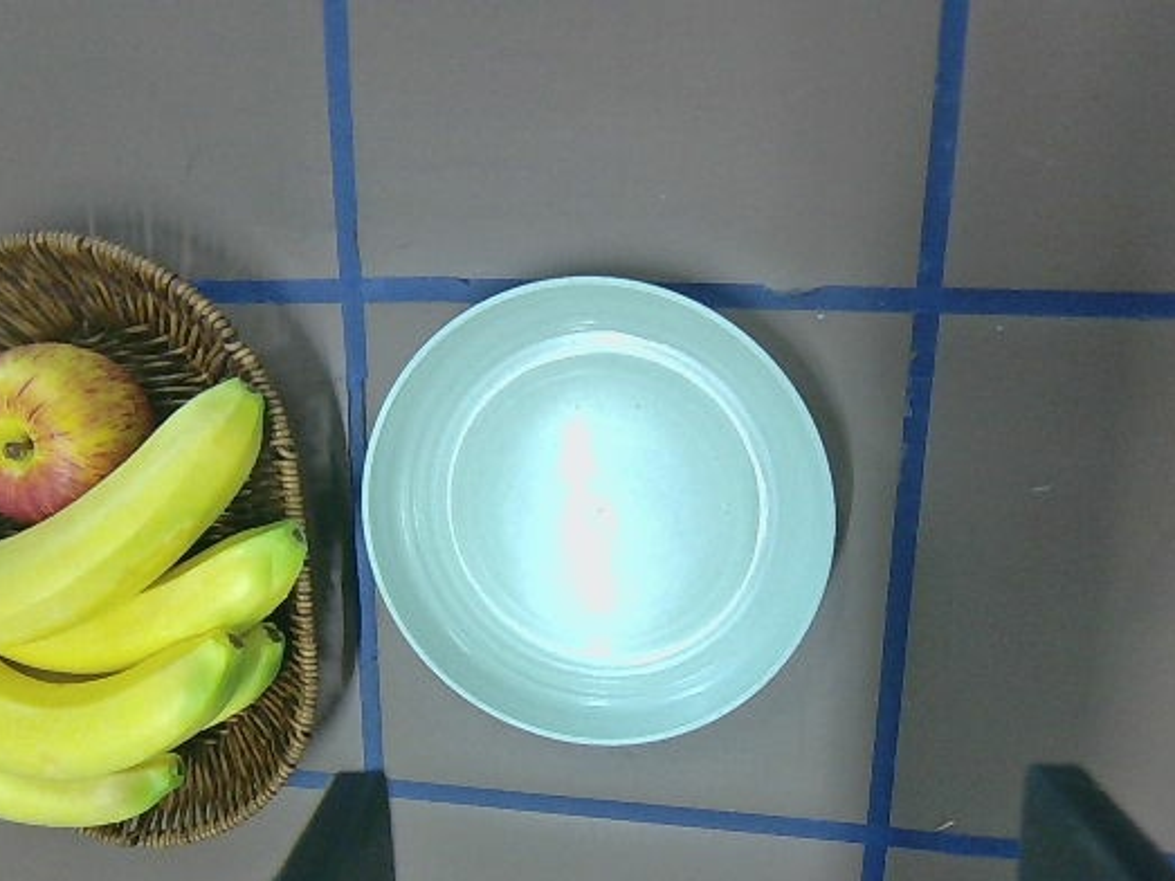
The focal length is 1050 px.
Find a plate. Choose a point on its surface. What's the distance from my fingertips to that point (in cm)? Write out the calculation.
Where the fingertips would meet: at (704, 791), depth ≈ 15.9 cm
Plate: at (598, 504), depth ≈ 44.9 cm
Ahead = object depth − fingertip depth = 44.9 − 15.9 = 29.0 cm
Right of the fingertips ≈ -2.4 cm
Down from the fingertips ≈ -5.2 cm
Total distance = √(ahead² + right² + down²) = √(29.0² + (-2.4)² + (-5.2)²) = 29.6 cm
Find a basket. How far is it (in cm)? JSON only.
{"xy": [30, 286], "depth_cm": 44.6}
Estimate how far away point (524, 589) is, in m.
0.463
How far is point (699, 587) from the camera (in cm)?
44.9
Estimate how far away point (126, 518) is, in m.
0.402
